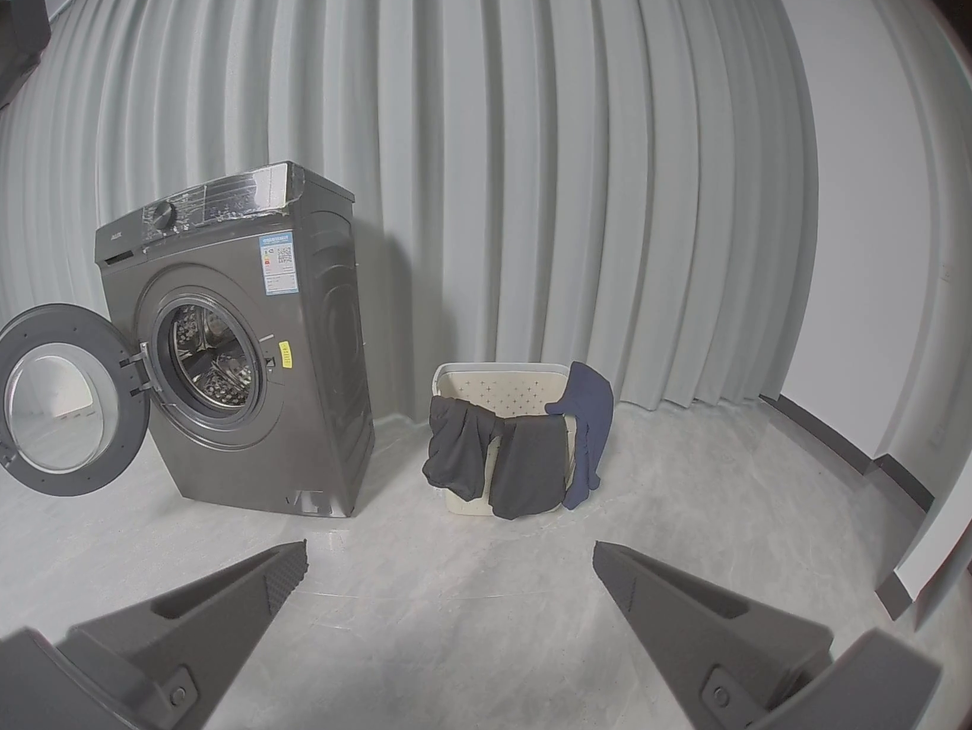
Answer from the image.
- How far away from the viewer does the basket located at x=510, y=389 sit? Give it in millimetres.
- About 899 millimetres.
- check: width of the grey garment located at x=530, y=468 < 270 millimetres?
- Yes.
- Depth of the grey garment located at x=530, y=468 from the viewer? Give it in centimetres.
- About 66.3 centimetres.
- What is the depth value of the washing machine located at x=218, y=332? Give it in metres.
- About 0.874 metres.
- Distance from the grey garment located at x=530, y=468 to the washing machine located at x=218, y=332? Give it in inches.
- About 40.3 inches.
